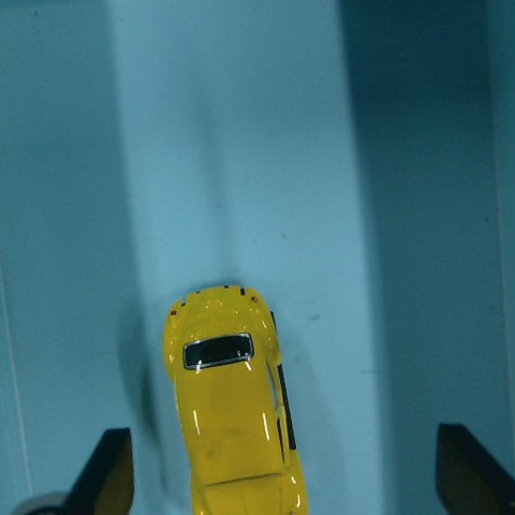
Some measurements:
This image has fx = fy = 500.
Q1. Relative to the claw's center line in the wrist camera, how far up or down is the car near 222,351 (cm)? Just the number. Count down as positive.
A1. -2.1

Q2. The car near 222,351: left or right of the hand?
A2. left

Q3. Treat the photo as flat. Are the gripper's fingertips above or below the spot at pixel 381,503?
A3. above

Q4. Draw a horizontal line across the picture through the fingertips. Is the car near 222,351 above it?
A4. yes

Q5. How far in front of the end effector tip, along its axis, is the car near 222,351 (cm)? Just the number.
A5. 2.9

